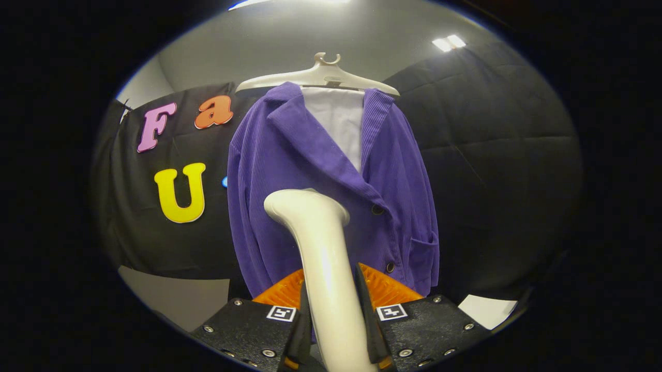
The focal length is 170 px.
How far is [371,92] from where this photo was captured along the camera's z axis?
27.1cm

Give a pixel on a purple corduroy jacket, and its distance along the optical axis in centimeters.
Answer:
(310, 170), 22.8 centimeters

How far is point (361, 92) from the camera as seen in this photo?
0.928 feet

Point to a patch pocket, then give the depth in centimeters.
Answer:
[423,258], 27.8 centimeters

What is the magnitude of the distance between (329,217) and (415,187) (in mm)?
215

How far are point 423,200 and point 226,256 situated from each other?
32.58 inches

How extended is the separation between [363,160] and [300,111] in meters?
0.13

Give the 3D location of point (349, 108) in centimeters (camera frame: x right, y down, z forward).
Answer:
(2.6, -17.9, 27.6)

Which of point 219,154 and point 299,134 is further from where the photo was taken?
point 219,154

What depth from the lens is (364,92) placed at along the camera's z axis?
0.29 m

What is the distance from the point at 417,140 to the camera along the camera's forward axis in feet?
2.39

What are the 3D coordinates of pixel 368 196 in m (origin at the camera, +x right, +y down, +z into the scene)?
(0.046, 0.005, 0.235)

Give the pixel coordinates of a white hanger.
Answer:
(320, 75)

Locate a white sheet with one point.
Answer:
(489, 310)

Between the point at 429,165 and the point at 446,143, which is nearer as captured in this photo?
the point at 446,143

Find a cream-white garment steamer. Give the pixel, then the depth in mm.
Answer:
[320, 243], 122 mm

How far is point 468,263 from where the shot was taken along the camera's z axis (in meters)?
0.50

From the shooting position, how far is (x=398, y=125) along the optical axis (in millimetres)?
293

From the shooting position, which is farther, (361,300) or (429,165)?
(429,165)

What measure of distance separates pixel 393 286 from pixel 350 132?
260 millimetres

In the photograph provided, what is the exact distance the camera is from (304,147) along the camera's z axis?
0.692 feet

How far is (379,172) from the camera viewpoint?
0.26 meters
